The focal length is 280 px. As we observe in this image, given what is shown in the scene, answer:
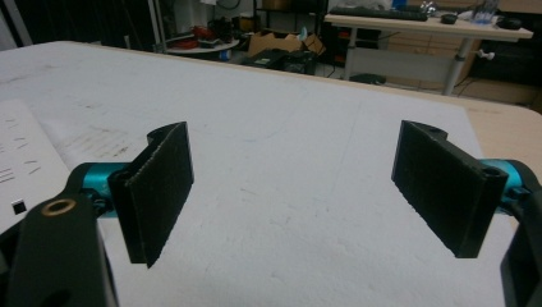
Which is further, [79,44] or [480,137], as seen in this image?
[79,44]

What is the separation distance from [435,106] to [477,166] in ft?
1.08

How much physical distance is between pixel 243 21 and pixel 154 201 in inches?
135.52

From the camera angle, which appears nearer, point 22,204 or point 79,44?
point 22,204

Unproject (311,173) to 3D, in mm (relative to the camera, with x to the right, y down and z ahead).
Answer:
(34, 17, 234)

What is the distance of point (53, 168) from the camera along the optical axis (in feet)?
0.60

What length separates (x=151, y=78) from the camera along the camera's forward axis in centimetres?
41.8

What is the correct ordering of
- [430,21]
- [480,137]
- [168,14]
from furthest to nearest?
[168,14]
[430,21]
[480,137]

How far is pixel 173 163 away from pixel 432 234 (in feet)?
0.56

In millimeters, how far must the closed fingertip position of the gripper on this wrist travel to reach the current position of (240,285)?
79

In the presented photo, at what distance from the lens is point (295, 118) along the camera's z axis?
31.7cm

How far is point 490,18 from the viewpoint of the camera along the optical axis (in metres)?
1.17

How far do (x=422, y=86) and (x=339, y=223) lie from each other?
2107 millimetres

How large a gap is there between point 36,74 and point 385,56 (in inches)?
68.52

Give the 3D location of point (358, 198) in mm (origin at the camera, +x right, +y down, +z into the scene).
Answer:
(66, 35, 208)

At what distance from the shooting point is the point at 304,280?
15.3 cm

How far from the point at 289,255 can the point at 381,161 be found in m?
0.13

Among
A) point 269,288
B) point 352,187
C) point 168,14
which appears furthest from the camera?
point 168,14

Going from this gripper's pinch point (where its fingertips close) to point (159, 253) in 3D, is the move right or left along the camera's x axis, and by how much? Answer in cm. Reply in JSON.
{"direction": "left", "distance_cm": 4.2}

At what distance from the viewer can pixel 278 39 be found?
2438 millimetres

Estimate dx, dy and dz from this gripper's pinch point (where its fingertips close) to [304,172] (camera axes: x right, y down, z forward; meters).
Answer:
(0.020, 0.010, 0.122)

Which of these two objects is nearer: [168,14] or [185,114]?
[185,114]

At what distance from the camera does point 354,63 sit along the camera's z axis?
5.894ft

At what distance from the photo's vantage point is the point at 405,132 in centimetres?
10.2

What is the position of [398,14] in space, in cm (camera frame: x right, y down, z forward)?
(58.2, -63.2, 126.2)

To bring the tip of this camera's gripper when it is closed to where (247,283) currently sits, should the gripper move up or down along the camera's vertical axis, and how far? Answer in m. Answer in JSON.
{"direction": "down", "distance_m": 0.064}

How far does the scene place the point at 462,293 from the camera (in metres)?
0.15
